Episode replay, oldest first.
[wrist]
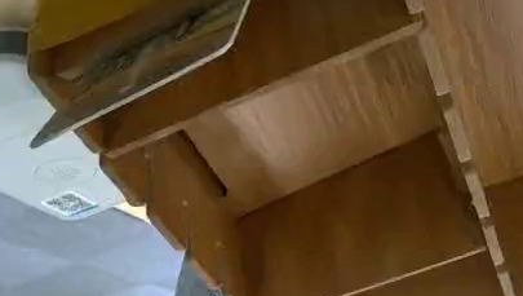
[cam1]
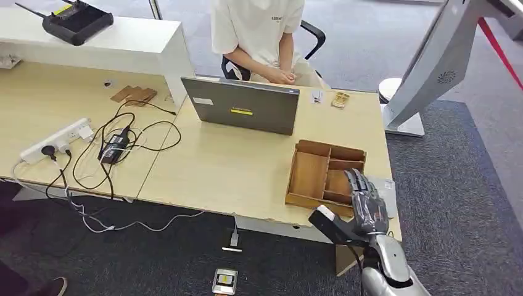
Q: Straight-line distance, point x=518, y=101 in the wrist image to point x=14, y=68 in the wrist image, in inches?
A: Estimated: 7.6 inches.
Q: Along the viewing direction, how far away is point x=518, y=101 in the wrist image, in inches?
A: Point x=518, y=101 in the wrist image sits about 8.5 inches away.
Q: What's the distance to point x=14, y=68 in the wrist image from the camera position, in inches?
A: Its depth is about 8.6 inches.
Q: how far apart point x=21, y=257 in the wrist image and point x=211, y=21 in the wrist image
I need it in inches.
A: I'd say 98.3 inches.
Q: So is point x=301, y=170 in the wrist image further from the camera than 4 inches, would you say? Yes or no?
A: Yes
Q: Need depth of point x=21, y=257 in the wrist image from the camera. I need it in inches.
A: It's roughly 92.2 inches from the lens.
